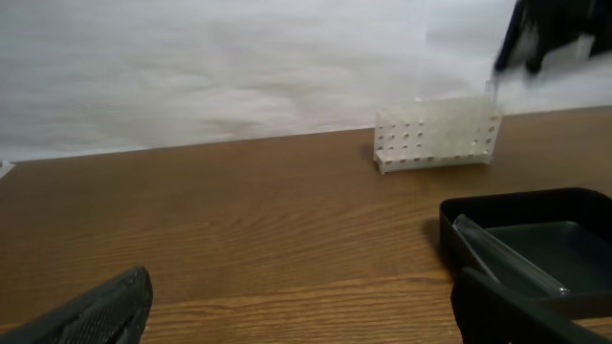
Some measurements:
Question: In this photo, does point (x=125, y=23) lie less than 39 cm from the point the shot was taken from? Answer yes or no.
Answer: No.

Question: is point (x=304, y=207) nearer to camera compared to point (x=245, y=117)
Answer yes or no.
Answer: Yes.

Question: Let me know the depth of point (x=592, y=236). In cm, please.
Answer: Roughly 34.0 cm.

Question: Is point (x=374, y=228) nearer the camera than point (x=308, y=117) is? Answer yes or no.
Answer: Yes.

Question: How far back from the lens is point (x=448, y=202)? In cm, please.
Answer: Roughly 34.6 cm.

